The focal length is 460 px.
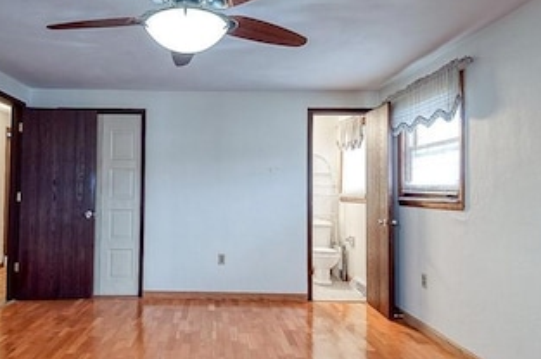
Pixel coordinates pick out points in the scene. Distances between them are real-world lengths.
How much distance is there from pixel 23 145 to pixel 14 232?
3.02 ft

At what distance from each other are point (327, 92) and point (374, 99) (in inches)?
20.0

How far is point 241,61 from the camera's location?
148 inches

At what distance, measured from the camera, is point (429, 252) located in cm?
393

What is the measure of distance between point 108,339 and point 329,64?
286 centimetres

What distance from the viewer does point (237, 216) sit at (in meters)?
4.97

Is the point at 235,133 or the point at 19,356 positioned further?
the point at 235,133

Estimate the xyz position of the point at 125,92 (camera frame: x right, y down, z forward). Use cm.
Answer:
(-162, -96, 481)

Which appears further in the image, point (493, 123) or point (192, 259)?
point (192, 259)

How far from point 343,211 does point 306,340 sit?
3.06 metres

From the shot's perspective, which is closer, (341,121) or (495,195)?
(495,195)

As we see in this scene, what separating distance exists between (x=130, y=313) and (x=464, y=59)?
3452mm

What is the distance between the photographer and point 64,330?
354 cm

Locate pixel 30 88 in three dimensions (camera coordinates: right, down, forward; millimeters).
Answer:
(-2650, -996, 4634)

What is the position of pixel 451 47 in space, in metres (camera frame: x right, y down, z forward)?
(1.29, -0.98, 3.62)

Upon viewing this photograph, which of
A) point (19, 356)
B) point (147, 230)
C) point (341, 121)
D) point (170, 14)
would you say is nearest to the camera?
point (170, 14)

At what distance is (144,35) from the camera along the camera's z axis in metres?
3.05

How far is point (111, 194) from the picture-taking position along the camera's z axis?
15.9 feet

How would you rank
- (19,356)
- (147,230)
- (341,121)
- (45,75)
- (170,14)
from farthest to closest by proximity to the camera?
1. (341,121)
2. (147,230)
3. (45,75)
4. (19,356)
5. (170,14)

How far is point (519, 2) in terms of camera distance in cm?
281

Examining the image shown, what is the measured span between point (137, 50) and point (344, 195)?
371 centimetres

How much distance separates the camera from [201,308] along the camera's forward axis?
4.48m

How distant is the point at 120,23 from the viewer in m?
1.99
